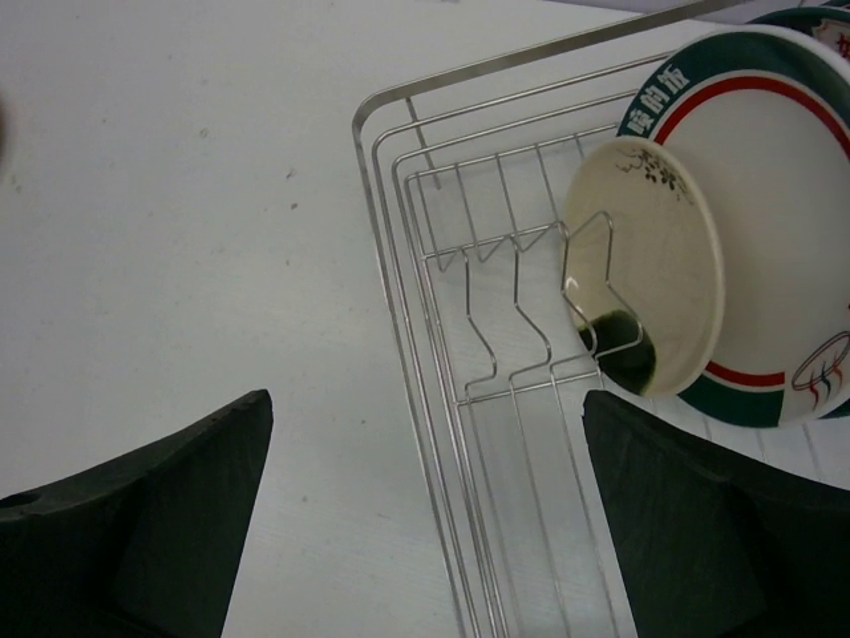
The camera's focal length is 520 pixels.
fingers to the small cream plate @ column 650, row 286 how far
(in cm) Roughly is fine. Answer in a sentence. From the fingertips, the distance to the small cream plate @ column 650, row 286 comes to 20 cm.
